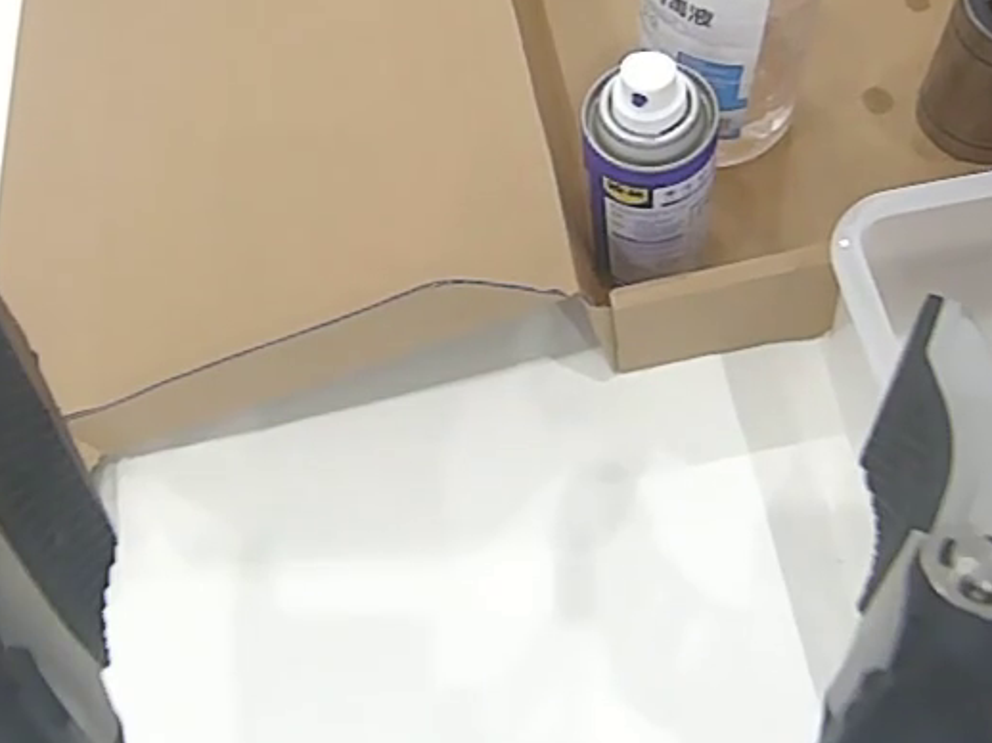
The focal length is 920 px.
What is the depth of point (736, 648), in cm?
30.6
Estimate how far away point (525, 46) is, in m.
0.362
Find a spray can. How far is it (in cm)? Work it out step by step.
Position in the image: (646, 117)
Opposite edges: (586, 166), (713, 166)
Size in the image = 713 - 586 = 127 px
True size ≈ 4.1 cm
Depth = focal length × true size / size in the image = 920 × 4.1 / 127 = 29.7 cm
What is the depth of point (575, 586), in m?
0.324
